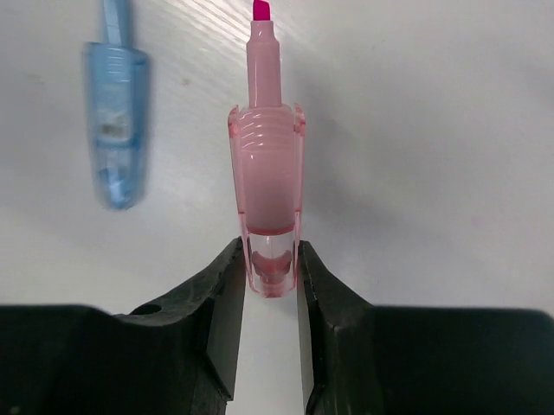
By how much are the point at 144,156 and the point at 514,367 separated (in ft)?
0.616

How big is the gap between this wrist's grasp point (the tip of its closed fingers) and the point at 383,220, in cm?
8.3

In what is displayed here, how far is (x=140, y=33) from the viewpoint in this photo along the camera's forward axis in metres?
0.168

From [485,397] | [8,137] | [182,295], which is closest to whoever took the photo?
[485,397]

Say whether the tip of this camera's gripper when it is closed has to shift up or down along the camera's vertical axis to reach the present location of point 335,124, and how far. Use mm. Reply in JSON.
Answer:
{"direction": "up", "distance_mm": 62}

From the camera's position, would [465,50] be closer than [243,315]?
Yes

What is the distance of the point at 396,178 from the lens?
0.191 meters

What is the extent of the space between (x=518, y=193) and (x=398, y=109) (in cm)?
8.6

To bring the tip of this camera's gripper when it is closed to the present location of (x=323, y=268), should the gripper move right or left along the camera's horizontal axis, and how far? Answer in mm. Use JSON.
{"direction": "right", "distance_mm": 18}

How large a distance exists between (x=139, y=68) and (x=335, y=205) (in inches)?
4.93

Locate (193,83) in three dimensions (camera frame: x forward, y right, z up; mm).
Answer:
(177, -48, 64)

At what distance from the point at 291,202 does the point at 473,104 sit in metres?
0.119

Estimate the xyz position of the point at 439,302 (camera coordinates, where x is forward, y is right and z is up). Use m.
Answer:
(0.219, 0.101, -0.063)

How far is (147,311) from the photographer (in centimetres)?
7.4

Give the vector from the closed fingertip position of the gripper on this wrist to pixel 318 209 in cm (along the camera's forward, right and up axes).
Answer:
(5.0, 2.6, 1.6)

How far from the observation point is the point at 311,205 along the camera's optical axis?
199 millimetres

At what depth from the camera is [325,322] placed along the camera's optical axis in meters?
0.062

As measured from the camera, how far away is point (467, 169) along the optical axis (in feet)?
0.617

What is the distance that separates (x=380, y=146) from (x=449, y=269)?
0.301ft

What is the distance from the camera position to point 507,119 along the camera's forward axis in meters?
0.178

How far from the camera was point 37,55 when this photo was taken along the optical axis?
0.175 m

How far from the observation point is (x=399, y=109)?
178 millimetres

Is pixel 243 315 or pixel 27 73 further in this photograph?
pixel 243 315

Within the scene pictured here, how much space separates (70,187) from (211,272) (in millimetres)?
146

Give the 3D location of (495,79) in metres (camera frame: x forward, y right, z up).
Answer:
(0.171, 0.108, 0.064)

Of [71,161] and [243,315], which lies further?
[243,315]

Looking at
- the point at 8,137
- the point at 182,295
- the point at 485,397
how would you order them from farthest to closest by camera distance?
the point at 8,137, the point at 182,295, the point at 485,397
